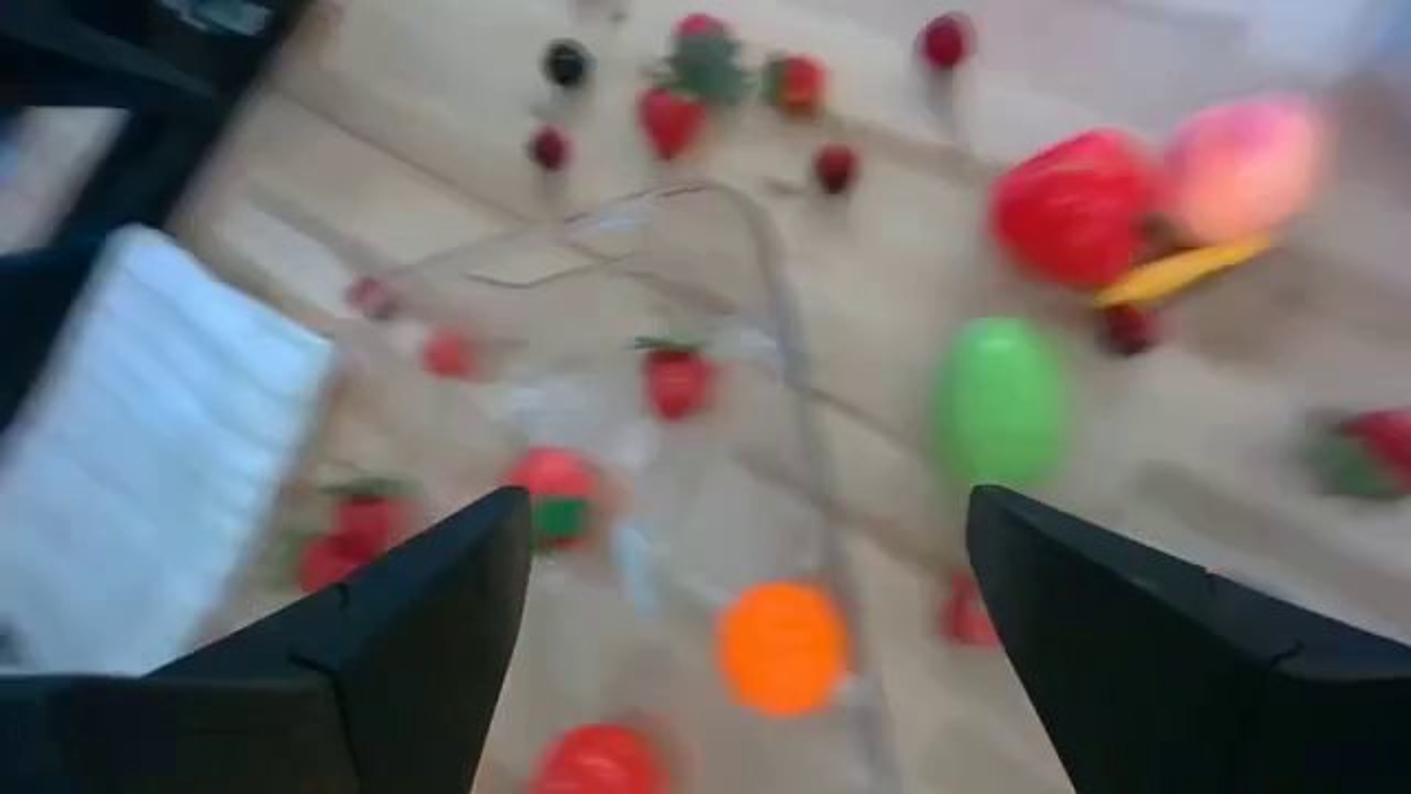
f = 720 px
Tell me how far into the scene the green fruit at pixel column 1002, row 409 sits, measured from the camera. Answer in inches. No need to be exact. -> 10 inches
Tell me how far into the scene the red berry at pixel column 834, row 162 sits, measured from the camera. Answer in inches. No need to be exact. -> 13 inches
Tell me how far into the scene the orange ball at pixel column 781, row 627 sits, measured from the camera. Answer in inches. No need to be exact. -> 11 inches
Do you know how wide the orange ball at pixel column 781, row 627 is, in inches? No need to be exact. -> 2 inches
